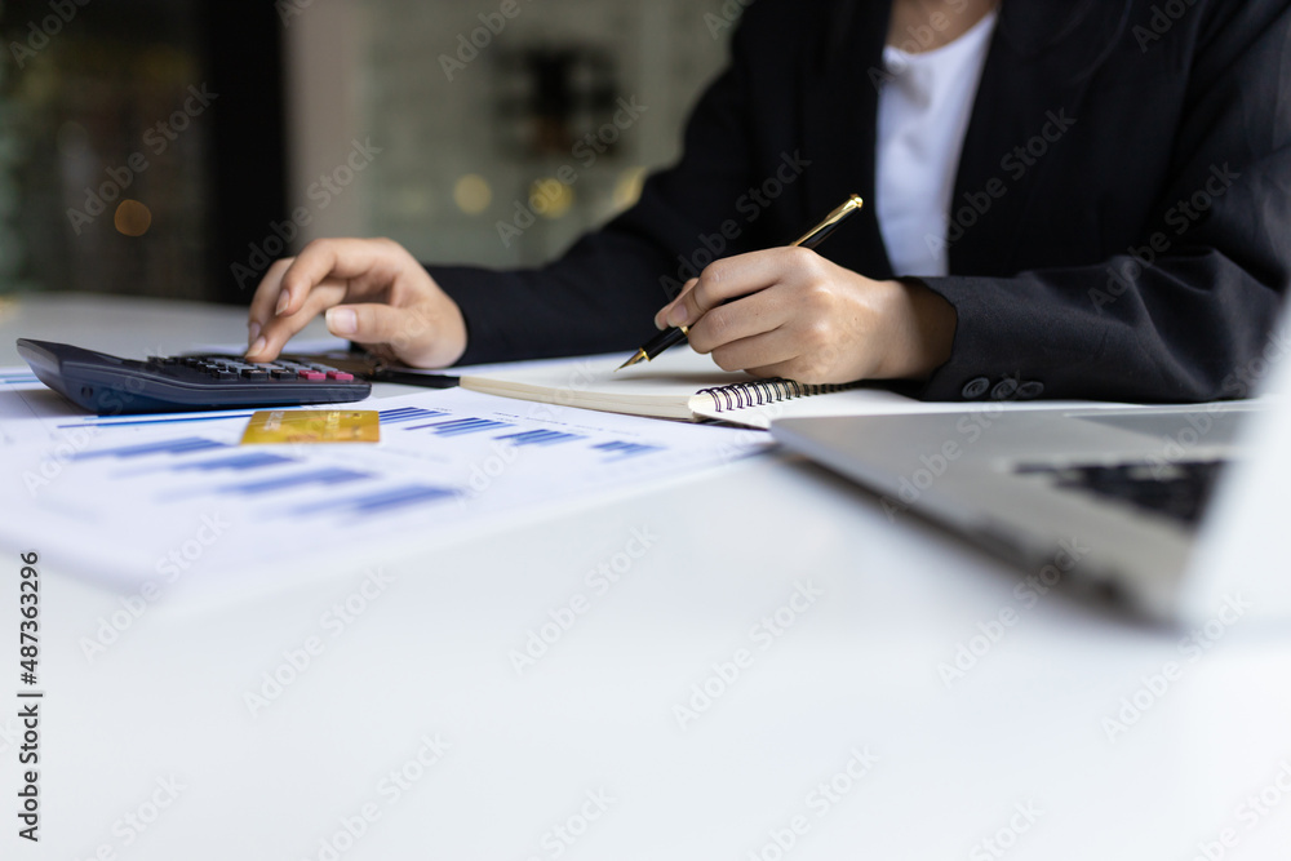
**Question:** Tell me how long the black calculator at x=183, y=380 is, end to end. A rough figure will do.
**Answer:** approximately 17 centimetres

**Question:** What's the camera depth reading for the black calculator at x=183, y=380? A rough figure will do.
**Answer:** approximately 64 centimetres

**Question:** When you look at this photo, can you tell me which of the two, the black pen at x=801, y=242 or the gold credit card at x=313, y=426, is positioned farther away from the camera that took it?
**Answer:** the black pen

